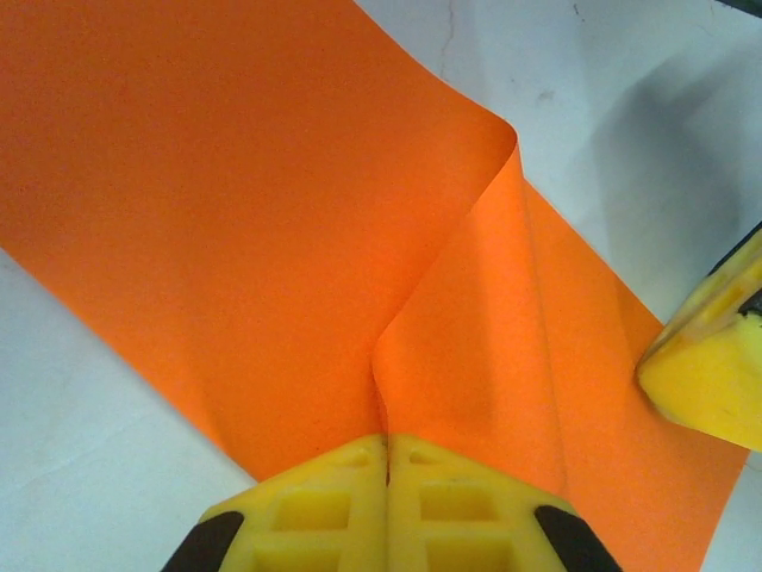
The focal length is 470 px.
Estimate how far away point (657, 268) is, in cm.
13.4
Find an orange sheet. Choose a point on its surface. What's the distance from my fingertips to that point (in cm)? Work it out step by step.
Where the fingertips would meet: pixel (389, 459), depth ~ 9.4 cm
Orange sheet: pixel (294, 229), depth ~ 10.6 cm
Ahead = object depth - fingertip depth = 10.6 - 9.4 = 1.2 cm
Right of the fingertips ~ -2.1 cm
Down from the fingertips ~ -4.7 cm
Distance = sqrt(ahead**2 + right**2 + down**2) = sqrt(1.2**2 + (-2.1)**2 + (-4.7)**2) = 5.3 cm
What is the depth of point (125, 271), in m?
0.094
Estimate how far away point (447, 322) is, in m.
0.101
